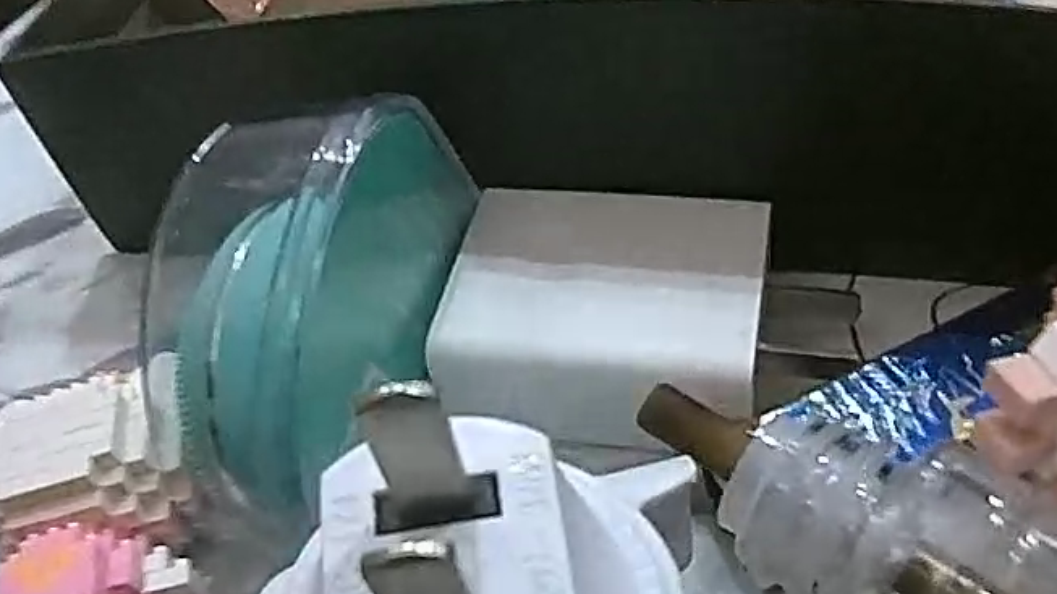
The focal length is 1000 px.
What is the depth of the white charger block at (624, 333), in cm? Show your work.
Physical size ~ 4.8 cm
Endpoints: (436, 322), (759, 342)
Size in the image = sqrt((759 - 436)**2 + (342 - 322)**2) = 324 px
Depth = focal length * physical size / size in the image = 1000 * 4.8 / 324 = 14.8 cm
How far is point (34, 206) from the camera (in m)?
0.230
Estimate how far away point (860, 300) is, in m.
0.162
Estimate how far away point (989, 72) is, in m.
0.124
